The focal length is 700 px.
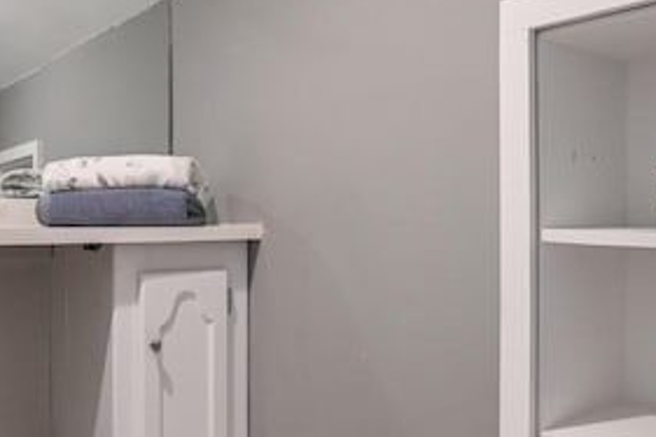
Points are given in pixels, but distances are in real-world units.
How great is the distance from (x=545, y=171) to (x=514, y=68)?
18 centimetres

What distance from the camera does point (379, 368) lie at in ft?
5.05

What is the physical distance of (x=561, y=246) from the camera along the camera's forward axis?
1.22 metres

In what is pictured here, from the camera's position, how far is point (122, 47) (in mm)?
2132

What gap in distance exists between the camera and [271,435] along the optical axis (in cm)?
183

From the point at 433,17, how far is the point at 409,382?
29.5 inches

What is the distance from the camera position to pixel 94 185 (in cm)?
172

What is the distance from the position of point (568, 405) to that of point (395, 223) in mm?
502

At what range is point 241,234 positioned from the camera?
1.82m

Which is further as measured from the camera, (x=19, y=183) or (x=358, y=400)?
(x=19, y=183)

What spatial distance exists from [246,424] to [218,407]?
0.14 meters

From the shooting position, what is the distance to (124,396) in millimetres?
1638

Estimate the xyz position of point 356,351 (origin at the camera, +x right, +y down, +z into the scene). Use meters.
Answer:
(0.06, 0.30, 1.59)

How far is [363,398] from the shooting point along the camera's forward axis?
1.58 metres

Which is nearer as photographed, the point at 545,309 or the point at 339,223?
the point at 545,309

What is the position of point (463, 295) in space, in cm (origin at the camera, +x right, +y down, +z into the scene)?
(26, 15, 136)

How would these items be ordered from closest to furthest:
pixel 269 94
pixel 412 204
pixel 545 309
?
pixel 545 309
pixel 412 204
pixel 269 94

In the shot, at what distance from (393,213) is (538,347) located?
0.45 m

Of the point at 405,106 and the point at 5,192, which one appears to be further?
the point at 5,192

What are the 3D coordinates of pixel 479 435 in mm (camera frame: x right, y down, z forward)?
(286, 411, 1326)

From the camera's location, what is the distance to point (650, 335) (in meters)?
1.28

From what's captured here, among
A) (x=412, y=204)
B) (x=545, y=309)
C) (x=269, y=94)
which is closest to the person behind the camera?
(x=545, y=309)

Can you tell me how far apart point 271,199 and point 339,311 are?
384 mm
